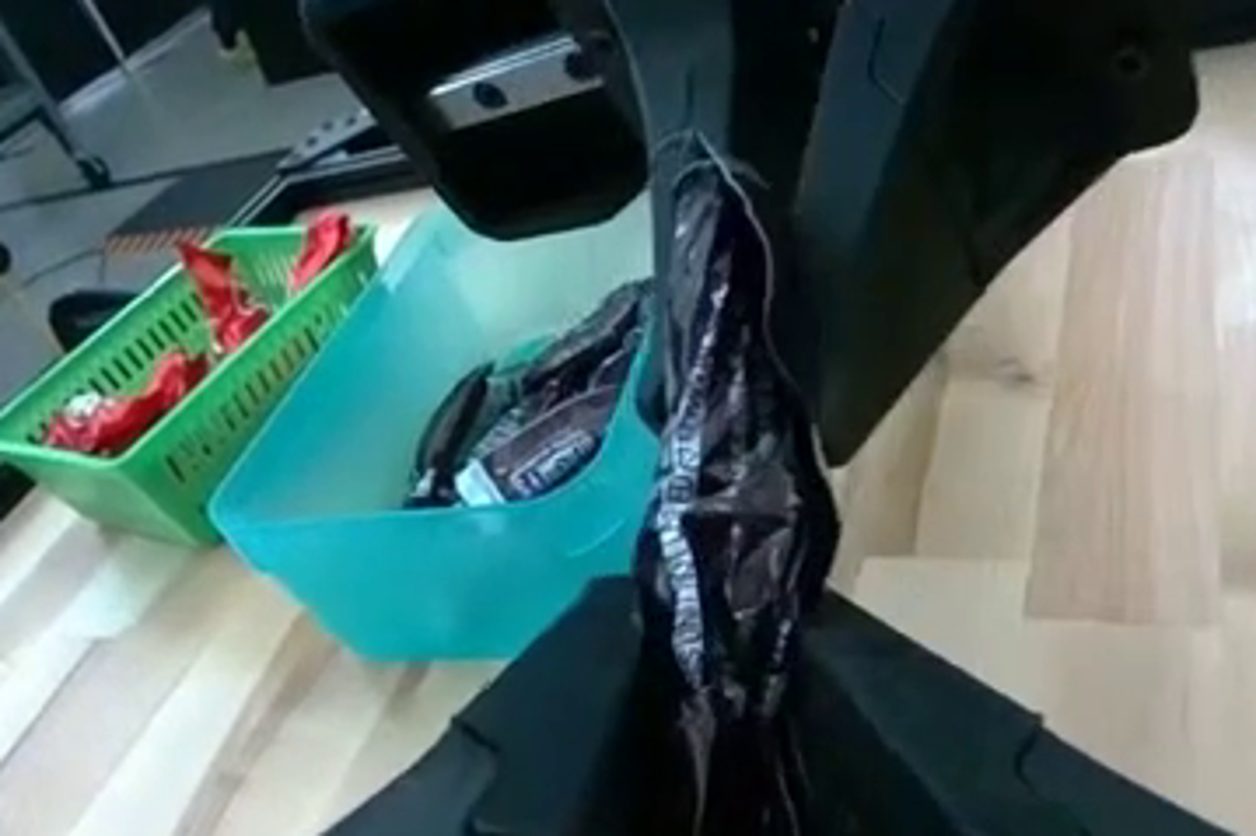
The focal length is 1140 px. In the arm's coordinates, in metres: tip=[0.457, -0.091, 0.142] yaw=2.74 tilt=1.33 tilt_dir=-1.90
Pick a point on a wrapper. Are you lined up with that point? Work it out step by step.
Wrapper: pixel (715, 830)
Spot straight below the gripper: (716, 630)
Error right in the image ≈ -0.001 m
Error up in the image ≈ -0.026 m
Image right, in the arm's axes = (cos(yaw), sin(yaw)) = (cos(2.74), sin(2.74)) = (-0.920, 0.391)
Image up, in the arm's axes = (-sin(yaw), cos(yaw)) = (-0.391, -0.920)
Move = error right × image right + error up × image up = -0.001 × (-0.920, 0.391) + (-0.026) × (-0.391, -0.920) = (0.011, 0.024) m
Target = tip + move = (0.457, -0.091) + (0.011, 0.024) = (0.468, -0.067) m
Length of the move = √(0.011² + 0.024²) = 0.026 m
Lined up (within 0.02 m)? 0.026 ≥ 0.02, so no
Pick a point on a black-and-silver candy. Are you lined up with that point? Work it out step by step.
Black-and-silver candy: pixel (729, 547)
Spot straight below the gripper: (716, 630)
Error right in the image ≈ 0.005 m
Error up in the image ≈ -0.006 m (as if seen from straight overhead; perspective puts the point's pixel above the landing spot)
Image right, in the arm's axes = (cos(yaw), sin(yaw)) = (cos(2.74), sin(2.74)) = (-0.920, 0.391)
Image up, in the arm's axes = (-sin(yaw), cos(yaw)) = (-0.391, -0.920)
Move = error right × image right + error up × image up = 0.005 × (-0.920, 0.391) + (-0.006) × (-0.391, -0.920) = (-0.002, 0.007) m
Target = tip + move = (0.457, -0.091) + (-0.002, 0.007) = (0.455, -0.084) m
Length of the move = √((-0.002)² + 0.007²) = 0.007 m
Lined up (within 0.02 m)? 0.007 < 0.02, so yes
